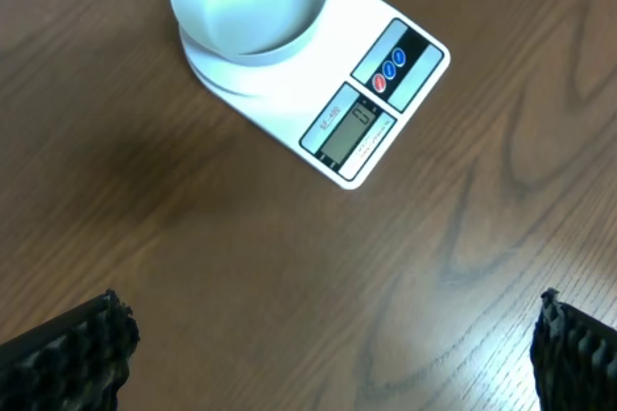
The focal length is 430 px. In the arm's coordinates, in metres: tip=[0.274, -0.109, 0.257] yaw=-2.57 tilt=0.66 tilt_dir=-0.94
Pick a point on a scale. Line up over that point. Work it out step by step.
Scale: pixel (335, 100)
Going straight down, the gripper lands at: (349, 280)
Offset right in the picture ≈ -0.013 m
Offset up in the picture ≈ 0.148 m
Picture right, in the arm's axes = (cos(yaw), sin(yaw)) = (cos(-2.57), sin(-2.57)) = (-0.841, -0.541)
Picture up, in the arm's axes = (-sin(yaw), cos(yaw)) = (0.541, -0.841)
Move = offset right × picture right + offset up × picture up = -0.013 × (-0.841, -0.541) + 0.148 × (0.541, -0.841) = (0.091, -0.117) m
Goal = tip + move = (0.274, -0.109) + (0.091, -0.117) = (0.365, -0.226) m
Distance to move = √(0.091² + (-0.117)²) = 0.148 m
Lined up already (within 0.02 m)? 0.148 ≥ 0.02, so no
